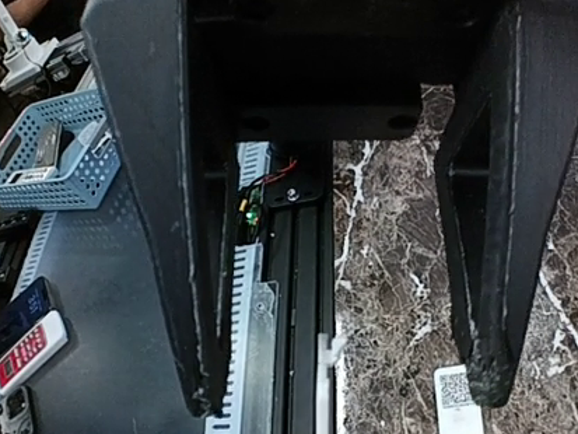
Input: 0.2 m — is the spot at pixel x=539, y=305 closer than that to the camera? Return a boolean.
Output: false
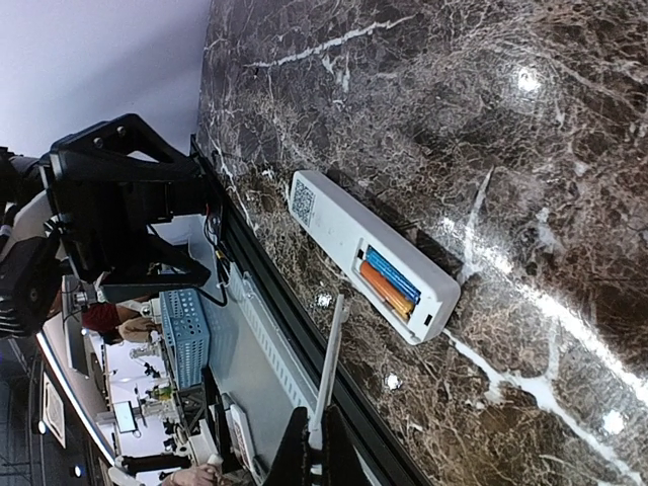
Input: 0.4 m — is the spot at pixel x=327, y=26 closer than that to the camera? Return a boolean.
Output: true
